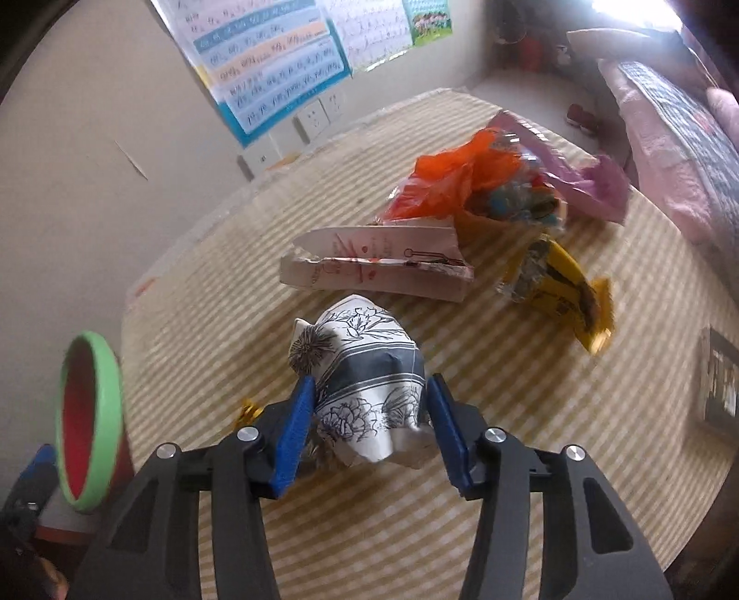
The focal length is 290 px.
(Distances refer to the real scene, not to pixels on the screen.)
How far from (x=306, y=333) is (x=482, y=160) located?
0.124 meters

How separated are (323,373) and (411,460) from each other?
0.054m

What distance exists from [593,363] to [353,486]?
0.493ft

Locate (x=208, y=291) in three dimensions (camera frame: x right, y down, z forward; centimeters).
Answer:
(-14.4, -1.7, 22.4)

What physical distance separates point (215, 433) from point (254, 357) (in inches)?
2.48

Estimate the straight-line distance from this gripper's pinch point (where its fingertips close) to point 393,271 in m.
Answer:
0.060

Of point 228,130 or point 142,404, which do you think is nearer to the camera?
point 142,404

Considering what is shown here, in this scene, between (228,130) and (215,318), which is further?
(228,130)

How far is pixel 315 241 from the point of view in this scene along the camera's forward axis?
0.156m

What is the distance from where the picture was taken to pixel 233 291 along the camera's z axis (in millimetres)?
214

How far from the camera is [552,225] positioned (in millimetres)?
129

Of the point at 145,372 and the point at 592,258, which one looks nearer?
the point at 592,258

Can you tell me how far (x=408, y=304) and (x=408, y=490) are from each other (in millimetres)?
106

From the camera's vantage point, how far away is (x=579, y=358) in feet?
0.415

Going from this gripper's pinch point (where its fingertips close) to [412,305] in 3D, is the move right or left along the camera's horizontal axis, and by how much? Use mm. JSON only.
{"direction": "right", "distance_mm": 24}

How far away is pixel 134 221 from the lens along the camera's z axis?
0.366 metres

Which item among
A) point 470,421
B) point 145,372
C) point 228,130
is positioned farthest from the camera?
point 228,130

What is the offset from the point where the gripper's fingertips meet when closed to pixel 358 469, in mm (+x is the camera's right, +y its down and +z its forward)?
(-7, 47, 4)

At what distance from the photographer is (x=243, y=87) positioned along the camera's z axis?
1.317 feet

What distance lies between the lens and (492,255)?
16.9cm

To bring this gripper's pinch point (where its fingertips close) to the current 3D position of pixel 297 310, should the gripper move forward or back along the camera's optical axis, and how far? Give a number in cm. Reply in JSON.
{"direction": "forward", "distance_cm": 5.9}

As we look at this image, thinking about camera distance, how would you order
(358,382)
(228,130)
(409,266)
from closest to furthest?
1. (358,382)
2. (409,266)
3. (228,130)

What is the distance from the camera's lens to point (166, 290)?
9.69 inches

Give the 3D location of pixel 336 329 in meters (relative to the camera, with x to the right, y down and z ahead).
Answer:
(-0.013, 0.008, 0.118)

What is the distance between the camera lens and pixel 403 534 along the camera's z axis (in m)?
0.111

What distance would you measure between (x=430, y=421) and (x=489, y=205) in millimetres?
115

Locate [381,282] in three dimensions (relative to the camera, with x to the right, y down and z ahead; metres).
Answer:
(0.006, -0.015, 0.152)
